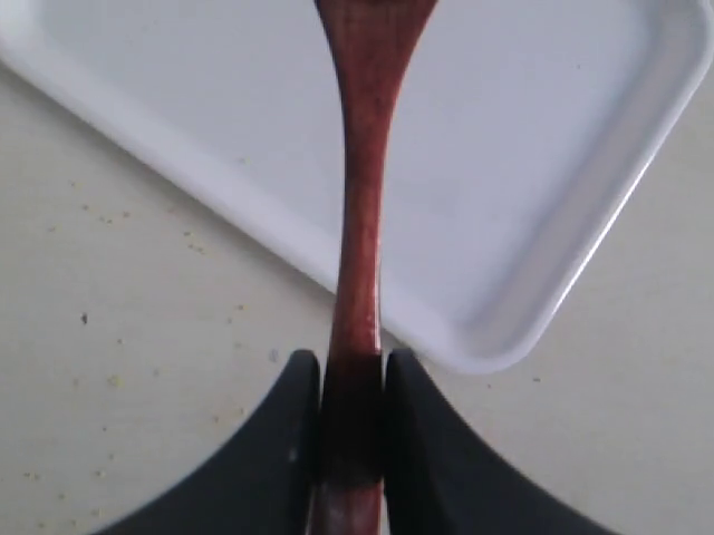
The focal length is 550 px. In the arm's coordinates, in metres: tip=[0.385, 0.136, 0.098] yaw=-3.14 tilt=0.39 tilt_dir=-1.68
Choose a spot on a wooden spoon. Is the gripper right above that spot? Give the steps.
Wooden spoon: pixel (373, 33)
Spot straight below the gripper: (352, 389)
Error right in the image ~ 0.002 m
Error up in the image ~ 0.071 m
Image right, in the arm's axes = (cos(yaw), sin(yaw)) = (cos(-3.14), sin(-3.14)) = (-1.000, -0.002)
Image up, in the arm's axes = (-sin(yaw), cos(yaw)) = (0.002, -1.000)
Move = error right * image right + error up * image up = 0.002 * (-1.000, -0.002) + 0.071 * (0.002, -1.000) = (-0.002, -0.071) m
Target = tip + move = (0.385, 0.136) + (-0.002, -0.071) = (0.383, 0.065) m
Length of the move = sqrt((-0.002)**2 + (-0.071)**2) = 0.071 m
Lined up (within 0.02 m)? 0.071 >= 0.02, so no
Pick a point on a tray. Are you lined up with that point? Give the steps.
Tray: pixel (539, 106)
Spot straight below the gripper: (352, 389)
Error right in the image ~ 0.085 m
Error up in the image ~ 0.096 m
Image right, in the arm's axes = (cos(yaw), sin(yaw)) = (cos(-3.14), sin(-3.14)) = (-1.000, -0.002)
Image up, in the arm's axes = (-sin(yaw), cos(yaw)) = (0.002, -1.000)
Move = error right * image right + error up * image up = 0.085 * (-1.000, -0.002) + 0.096 * (0.002, -1.000) = (-0.085, -0.096) m
Target = tip + move = (0.385, 0.136) + (-0.085, -0.096) = (0.300, 0.040) m
Length of the move = sqrt((-0.085)**2 + (-0.096)**2) = 0.128 m
Lined up (within 0.02 m)? 0.128 >= 0.02, so no
